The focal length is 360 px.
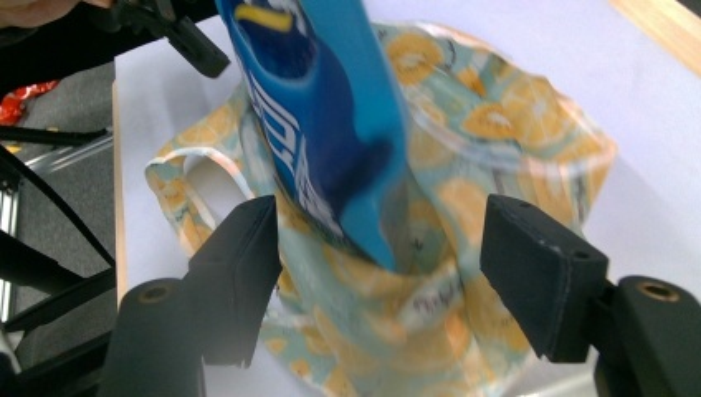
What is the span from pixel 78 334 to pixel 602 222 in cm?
52.1

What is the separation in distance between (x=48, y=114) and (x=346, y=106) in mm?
1798

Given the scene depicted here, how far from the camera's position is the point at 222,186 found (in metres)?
0.302

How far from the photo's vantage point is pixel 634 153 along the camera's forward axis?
0.276 metres

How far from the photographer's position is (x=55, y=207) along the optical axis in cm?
122.8

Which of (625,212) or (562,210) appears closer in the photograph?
(562,210)

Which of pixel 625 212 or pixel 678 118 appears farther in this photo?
pixel 678 118

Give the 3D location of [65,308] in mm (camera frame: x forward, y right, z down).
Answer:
(497, -396, 154)

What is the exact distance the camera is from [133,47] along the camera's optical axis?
1265 millimetres

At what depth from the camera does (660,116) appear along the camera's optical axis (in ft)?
0.935

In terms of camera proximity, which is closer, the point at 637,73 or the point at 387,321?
the point at 387,321

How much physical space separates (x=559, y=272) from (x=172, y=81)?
0.434m

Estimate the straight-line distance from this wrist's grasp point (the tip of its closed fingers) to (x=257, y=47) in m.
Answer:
0.074

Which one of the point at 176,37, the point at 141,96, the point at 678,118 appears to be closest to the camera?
the point at 176,37

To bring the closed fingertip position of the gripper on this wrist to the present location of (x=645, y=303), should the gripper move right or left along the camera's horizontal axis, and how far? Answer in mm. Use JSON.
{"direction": "right", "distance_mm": 40}

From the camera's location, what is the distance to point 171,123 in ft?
1.224

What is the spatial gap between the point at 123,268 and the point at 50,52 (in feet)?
4.357

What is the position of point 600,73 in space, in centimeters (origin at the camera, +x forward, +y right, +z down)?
(31.1, 21.9, -10.9)

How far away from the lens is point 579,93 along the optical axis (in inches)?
12.05

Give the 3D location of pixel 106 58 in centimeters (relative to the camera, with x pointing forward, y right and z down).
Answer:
(127.7, -87.1, -49.9)

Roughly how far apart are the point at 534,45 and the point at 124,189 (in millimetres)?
415

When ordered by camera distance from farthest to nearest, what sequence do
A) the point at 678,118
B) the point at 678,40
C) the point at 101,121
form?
the point at 101,121, the point at 678,40, the point at 678,118

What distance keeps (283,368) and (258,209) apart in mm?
193

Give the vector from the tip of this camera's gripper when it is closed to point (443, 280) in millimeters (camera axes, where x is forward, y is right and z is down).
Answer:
(70, 39, 35)

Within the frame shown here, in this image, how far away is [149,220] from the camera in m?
0.324

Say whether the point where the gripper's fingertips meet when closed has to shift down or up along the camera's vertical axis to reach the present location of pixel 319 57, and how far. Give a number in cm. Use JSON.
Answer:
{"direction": "up", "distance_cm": 5.1}

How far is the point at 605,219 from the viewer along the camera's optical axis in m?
0.258
